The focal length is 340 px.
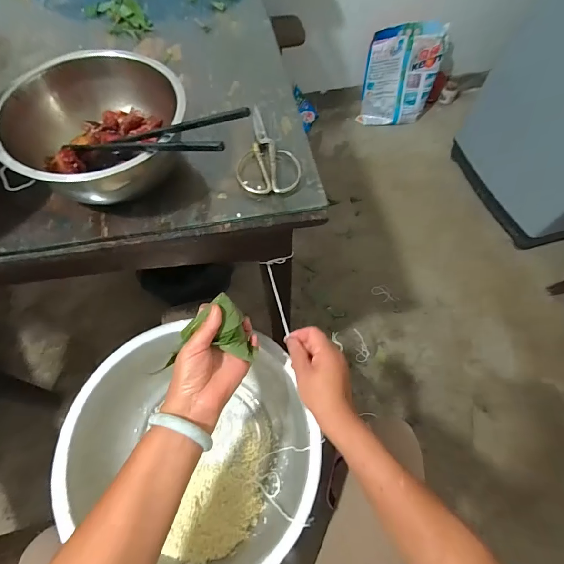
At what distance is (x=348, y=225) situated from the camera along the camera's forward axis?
55.85 inches

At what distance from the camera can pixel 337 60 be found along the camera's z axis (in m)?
1.42

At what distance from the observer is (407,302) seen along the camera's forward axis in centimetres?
124.4

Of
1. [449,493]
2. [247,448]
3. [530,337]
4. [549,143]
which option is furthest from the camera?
[530,337]

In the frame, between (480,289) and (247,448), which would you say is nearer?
(247,448)

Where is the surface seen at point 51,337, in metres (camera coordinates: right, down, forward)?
(-0.763, 0.184, 1.136)

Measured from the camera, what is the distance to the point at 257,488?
0.54 metres

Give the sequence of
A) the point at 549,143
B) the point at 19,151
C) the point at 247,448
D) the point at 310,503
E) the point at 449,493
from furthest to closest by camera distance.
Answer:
the point at 549,143 → the point at 449,493 → the point at 247,448 → the point at 310,503 → the point at 19,151

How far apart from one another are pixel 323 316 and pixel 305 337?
29.49 inches

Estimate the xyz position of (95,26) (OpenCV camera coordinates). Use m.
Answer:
(-0.298, -0.409, 0.549)

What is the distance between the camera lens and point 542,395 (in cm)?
101.0

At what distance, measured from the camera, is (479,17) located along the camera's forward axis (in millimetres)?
1400

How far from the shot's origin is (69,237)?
380mm

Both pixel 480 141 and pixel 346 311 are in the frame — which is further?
pixel 480 141

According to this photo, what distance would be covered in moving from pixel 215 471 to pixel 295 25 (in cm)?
123.9

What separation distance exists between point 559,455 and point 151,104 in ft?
4.36

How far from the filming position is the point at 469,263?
54.12 inches

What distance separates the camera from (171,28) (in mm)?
554

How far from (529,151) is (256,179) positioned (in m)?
1.21

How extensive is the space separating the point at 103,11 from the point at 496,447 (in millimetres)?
1395

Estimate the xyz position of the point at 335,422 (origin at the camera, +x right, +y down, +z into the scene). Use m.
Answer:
(0.063, 0.164, 0.402)

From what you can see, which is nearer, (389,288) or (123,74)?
(123,74)

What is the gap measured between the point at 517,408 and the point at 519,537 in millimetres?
346
